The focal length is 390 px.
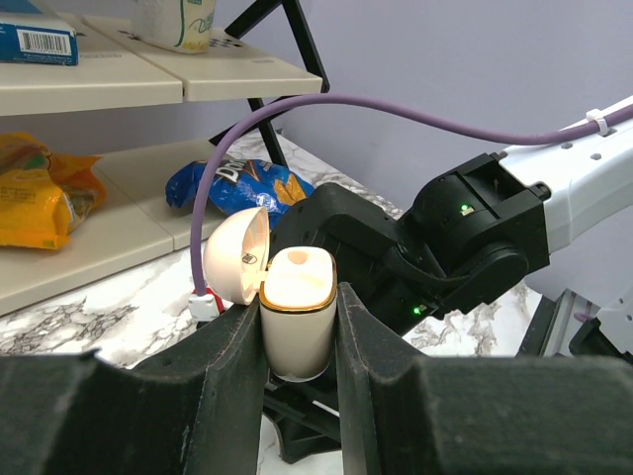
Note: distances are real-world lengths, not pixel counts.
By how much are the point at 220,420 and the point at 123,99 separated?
37.3cm

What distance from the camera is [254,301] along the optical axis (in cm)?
11.9

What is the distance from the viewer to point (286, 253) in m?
0.14

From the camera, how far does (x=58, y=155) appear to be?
50.7 centimetres

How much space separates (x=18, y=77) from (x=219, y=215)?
30.0 centimetres

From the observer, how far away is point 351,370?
0.07 meters

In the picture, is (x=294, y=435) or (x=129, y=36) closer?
(x=294, y=435)

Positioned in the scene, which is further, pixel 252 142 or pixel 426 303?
pixel 252 142

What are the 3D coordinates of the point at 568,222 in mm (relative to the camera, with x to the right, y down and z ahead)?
(151, -12, 232)

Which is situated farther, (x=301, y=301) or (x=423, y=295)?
(x=423, y=295)

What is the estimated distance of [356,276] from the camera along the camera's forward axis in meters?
0.24

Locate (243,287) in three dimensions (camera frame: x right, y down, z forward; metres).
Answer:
(-0.020, 0.012, 0.105)

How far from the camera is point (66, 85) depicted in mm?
322

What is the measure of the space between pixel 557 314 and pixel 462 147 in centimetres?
34.8

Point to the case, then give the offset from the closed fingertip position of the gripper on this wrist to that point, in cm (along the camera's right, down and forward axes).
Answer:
[298, 308], offset (0.1, -0.1, -4.7)

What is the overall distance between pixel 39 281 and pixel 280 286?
408mm

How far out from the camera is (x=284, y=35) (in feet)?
2.80

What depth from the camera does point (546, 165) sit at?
23.6cm
